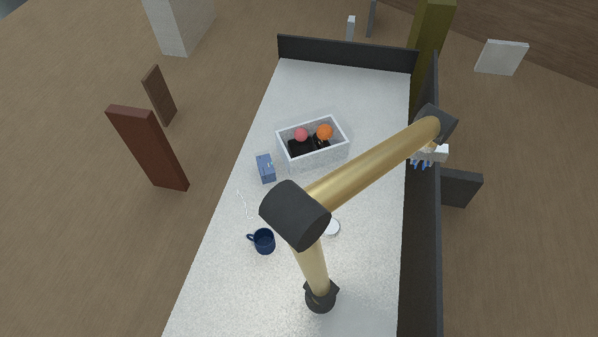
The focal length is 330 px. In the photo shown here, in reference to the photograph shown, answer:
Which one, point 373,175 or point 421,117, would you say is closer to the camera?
point 373,175

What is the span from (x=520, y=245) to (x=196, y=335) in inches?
88.29

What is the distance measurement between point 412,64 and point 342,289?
4.488 ft

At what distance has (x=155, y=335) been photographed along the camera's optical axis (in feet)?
6.74

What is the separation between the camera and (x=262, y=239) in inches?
55.03

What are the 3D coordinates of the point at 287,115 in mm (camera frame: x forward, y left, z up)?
(1829, 64, 290)

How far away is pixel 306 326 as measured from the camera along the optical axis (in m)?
1.20

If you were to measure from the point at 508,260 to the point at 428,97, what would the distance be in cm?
134.6

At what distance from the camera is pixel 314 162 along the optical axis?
5.139ft

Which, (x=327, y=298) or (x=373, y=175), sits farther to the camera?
(x=327, y=298)

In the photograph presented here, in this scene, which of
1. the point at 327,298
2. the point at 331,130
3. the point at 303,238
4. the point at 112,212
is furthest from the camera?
the point at 112,212

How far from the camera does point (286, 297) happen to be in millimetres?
1259

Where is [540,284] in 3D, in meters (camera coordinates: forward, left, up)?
(2.186, -1.582, -0.757)

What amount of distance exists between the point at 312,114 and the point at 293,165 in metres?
0.43

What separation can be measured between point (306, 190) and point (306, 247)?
0.325ft

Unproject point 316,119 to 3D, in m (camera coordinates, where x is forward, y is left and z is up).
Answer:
(1.640, -0.087, 0.241)

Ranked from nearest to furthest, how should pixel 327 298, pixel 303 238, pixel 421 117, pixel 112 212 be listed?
pixel 303 238, pixel 421 117, pixel 327 298, pixel 112 212

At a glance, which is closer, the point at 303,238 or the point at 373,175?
the point at 303,238

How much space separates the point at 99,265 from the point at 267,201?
2295 millimetres

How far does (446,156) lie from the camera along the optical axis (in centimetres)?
105.2

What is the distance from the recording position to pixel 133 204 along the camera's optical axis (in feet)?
8.56

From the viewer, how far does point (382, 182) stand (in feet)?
5.10

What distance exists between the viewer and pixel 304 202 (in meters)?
0.56
